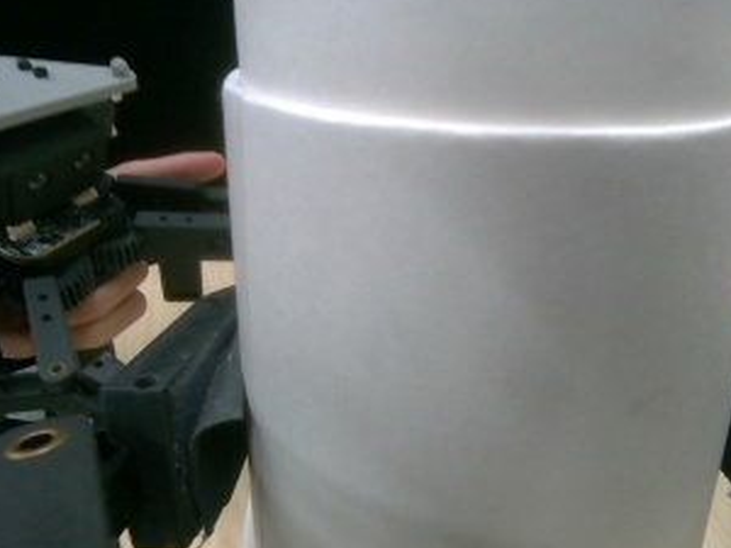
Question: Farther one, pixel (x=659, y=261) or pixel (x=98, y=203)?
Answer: pixel (x=98, y=203)

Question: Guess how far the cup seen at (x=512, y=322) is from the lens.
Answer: about 4.8 cm

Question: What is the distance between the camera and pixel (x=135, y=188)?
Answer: about 23.6 cm

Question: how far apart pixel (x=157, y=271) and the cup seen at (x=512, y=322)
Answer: about 43.1 cm

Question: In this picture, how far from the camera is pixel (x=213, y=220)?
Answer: about 23.5 cm

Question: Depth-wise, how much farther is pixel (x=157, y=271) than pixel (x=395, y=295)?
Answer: about 39.0 cm

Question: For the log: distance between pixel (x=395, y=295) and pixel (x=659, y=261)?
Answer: about 2.5 cm

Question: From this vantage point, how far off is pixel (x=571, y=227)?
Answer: about 4.5 cm

